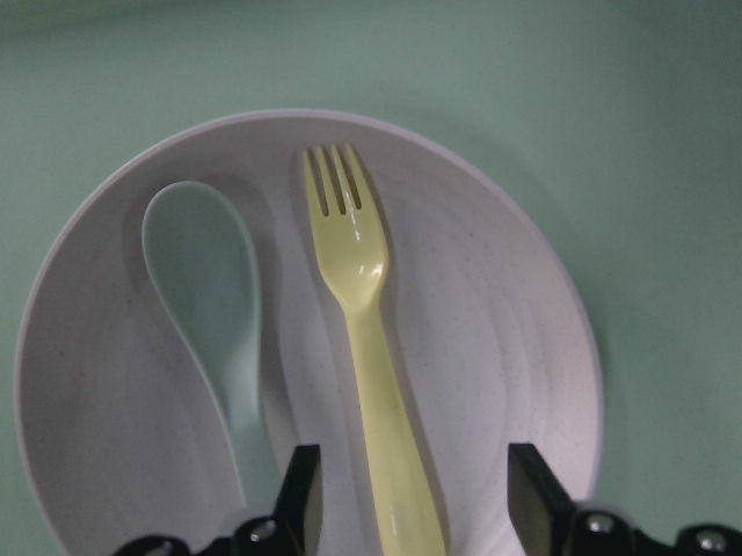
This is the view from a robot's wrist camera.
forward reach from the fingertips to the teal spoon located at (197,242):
36 millimeters.
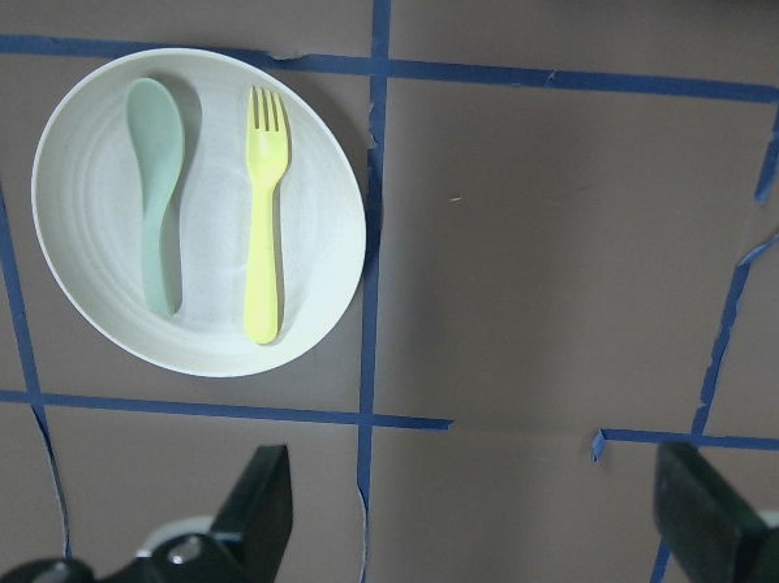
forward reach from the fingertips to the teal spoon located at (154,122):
220 millimeters.
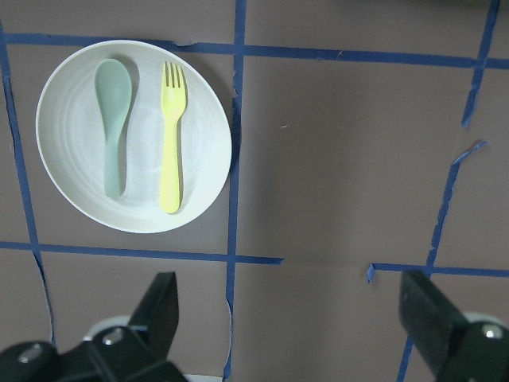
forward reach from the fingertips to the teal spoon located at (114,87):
238 millimeters.
